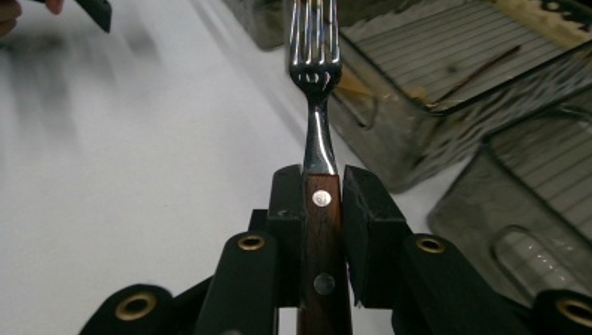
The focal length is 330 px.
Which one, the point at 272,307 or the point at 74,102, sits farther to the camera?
the point at 74,102

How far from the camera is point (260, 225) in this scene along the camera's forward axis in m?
0.083

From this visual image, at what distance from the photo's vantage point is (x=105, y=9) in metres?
0.249

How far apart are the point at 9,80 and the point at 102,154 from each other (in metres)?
0.140

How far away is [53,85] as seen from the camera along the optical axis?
27.7cm

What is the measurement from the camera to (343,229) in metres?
0.088

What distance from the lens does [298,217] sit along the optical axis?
0.072 m

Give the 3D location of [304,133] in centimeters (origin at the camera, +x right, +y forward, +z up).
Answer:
(0.6, 24.5, 2.5)

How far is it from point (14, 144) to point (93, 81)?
79 mm

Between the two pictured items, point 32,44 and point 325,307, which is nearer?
point 325,307

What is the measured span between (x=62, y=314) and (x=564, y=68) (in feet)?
1.023

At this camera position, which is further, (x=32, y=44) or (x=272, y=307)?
(x=32, y=44)

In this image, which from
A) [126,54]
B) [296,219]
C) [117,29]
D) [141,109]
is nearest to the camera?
[296,219]

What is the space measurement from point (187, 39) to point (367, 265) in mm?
308

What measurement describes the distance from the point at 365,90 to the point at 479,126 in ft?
0.227

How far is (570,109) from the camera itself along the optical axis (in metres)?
0.179

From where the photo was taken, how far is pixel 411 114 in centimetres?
16.0

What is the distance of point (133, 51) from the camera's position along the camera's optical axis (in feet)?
0.997

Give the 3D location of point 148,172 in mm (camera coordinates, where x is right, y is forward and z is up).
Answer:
(-103, 225, -4)

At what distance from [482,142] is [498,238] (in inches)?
1.85

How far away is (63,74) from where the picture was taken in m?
0.285

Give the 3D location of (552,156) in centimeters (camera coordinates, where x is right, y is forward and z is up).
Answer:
(18.1, 23.2, 0.8)

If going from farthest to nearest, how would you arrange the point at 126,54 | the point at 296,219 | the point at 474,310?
the point at 126,54 > the point at 296,219 > the point at 474,310
